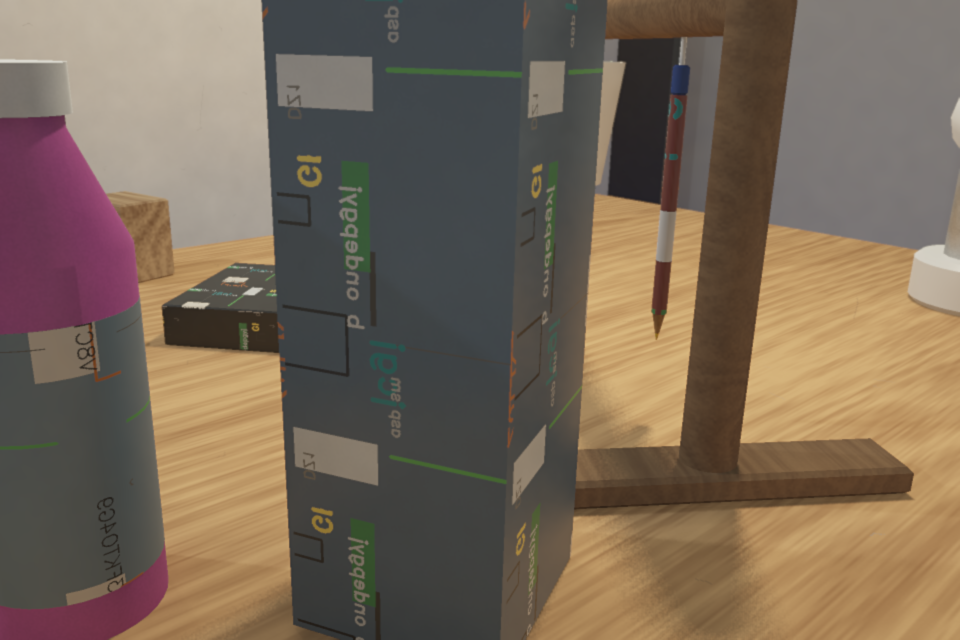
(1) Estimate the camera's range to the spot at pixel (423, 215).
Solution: 19.9 cm
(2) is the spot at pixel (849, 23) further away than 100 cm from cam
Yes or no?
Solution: yes
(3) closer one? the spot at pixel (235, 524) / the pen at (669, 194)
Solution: the spot at pixel (235, 524)
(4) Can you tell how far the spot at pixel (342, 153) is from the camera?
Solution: 20.3 cm
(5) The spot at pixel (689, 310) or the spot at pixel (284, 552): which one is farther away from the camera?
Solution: the spot at pixel (689, 310)
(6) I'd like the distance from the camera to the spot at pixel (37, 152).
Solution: 21.3 cm
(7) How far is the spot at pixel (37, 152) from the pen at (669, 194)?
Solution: 25.0 cm
